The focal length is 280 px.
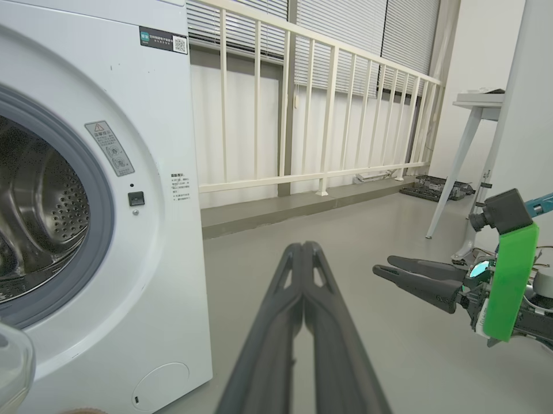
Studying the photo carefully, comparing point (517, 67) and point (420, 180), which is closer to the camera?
point (517, 67)

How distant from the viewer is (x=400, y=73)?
177.9 centimetres

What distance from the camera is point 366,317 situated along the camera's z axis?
86.1cm

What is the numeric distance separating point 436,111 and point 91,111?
2429 mm

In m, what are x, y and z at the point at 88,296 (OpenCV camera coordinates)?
(-0.280, 0.135, 0.457)

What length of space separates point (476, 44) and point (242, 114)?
1.857 m

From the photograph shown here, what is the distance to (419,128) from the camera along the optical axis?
211.9 centimetres

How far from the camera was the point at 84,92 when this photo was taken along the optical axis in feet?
1.234

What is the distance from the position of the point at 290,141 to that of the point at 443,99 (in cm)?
149.8

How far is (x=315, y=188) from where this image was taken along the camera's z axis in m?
1.859

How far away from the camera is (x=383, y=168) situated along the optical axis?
199.9 cm

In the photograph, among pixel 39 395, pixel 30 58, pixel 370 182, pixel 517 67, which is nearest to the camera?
pixel 30 58

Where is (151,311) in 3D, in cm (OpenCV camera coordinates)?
(-20.9, 17.7, 50.7)

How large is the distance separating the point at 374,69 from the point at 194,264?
161.0 centimetres

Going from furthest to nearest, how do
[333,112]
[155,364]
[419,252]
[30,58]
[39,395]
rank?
[333,112]
[419,252]
[155,364]
[39,395]
[30,58]

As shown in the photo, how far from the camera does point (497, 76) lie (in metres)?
1.811

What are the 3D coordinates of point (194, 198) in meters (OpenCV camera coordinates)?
(-0.136, -0.015, 0.495)

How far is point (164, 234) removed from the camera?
48.5cm

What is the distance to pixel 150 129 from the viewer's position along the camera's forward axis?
1.392 ft

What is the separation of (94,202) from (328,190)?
156.9 centimetres

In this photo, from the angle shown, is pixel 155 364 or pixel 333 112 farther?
pixel 333 112

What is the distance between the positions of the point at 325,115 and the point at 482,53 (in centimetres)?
141.5

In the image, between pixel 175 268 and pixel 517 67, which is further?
pixel 517 67
